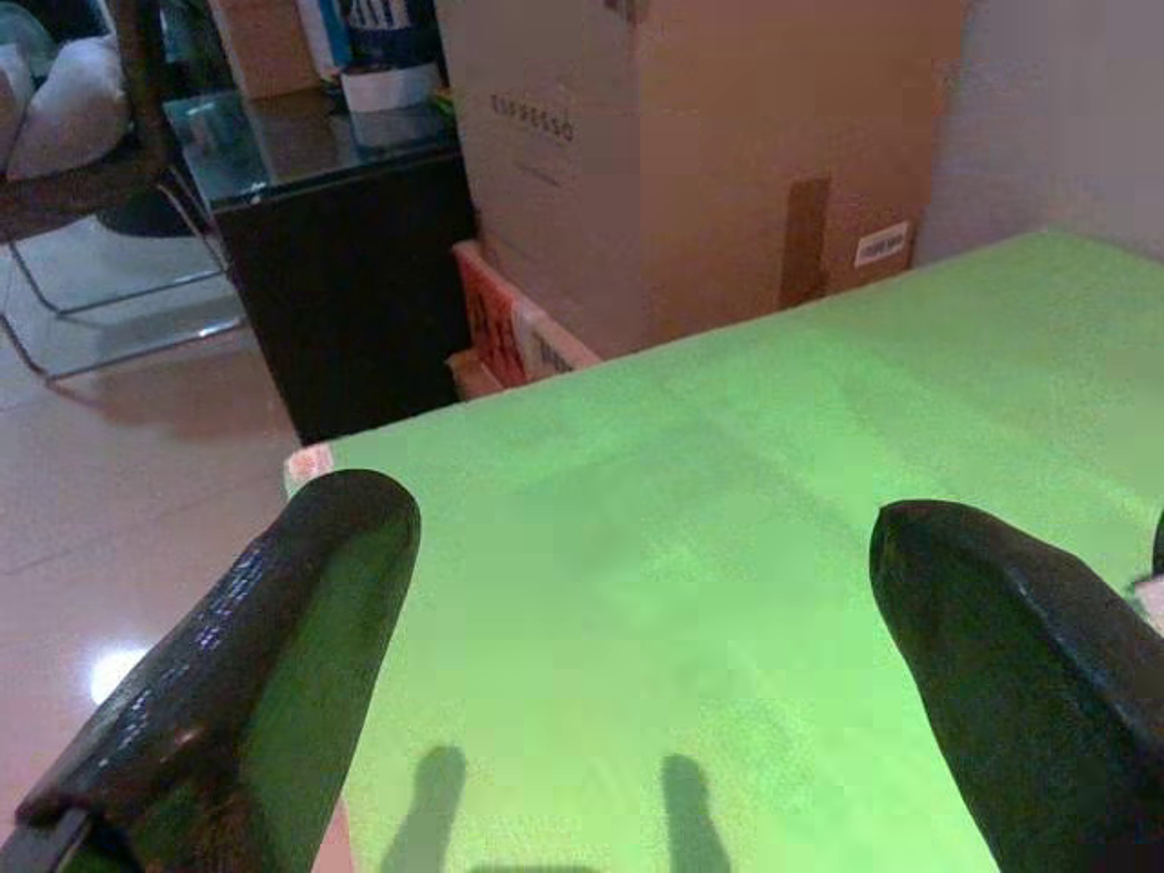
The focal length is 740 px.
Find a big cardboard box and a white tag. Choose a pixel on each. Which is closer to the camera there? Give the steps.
Big cardboard box: at (693, 164), depth ~ 50.5 cm
White tag: at (892, 240), depth ~ 65.5 cm
Depths: 50.5 < 65.5
Answer: big cardboard box
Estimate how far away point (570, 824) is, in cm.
23.0
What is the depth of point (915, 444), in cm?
37.7
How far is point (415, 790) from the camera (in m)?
0.241
